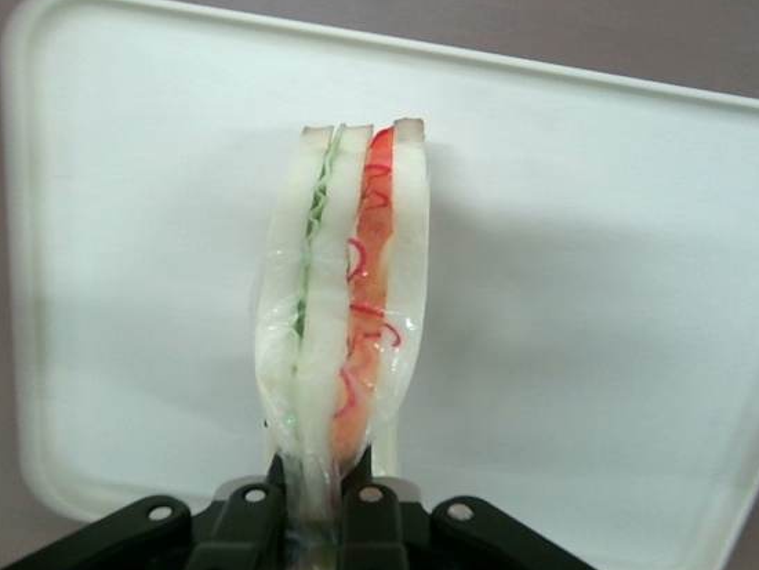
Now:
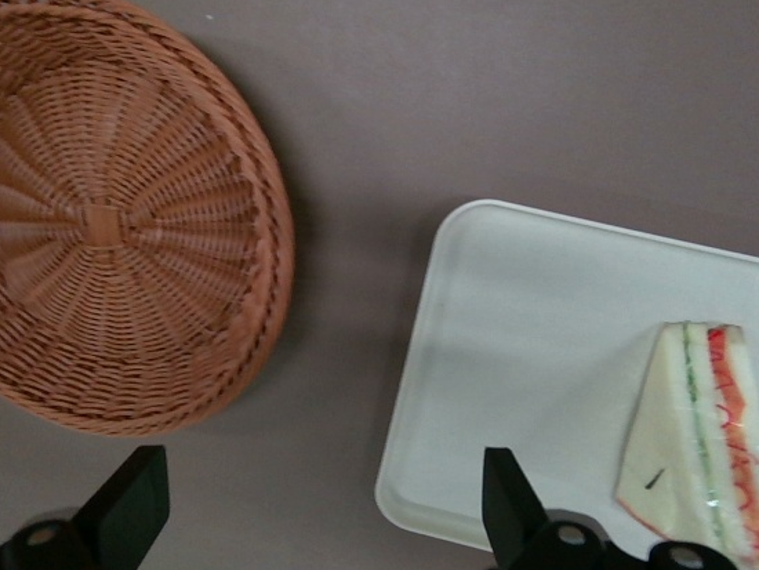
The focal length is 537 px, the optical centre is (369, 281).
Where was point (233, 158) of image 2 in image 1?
out of view
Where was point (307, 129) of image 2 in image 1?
out of view
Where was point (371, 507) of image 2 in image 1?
[36, 495]
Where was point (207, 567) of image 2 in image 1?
out of view
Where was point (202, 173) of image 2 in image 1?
out of view
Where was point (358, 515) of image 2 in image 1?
[20, 509]
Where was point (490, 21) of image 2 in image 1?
out of view
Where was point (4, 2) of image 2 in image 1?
out of view
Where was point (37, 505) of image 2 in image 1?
out of view
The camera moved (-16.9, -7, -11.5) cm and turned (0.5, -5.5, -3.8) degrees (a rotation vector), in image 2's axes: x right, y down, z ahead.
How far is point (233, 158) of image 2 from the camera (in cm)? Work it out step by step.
In image 1: out of view, so can't triangulate
Depth ~ 35.2 cm
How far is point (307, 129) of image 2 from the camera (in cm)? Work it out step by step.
In image 1: out of view, so can't triangulate
Depth ~ 35.4 cm
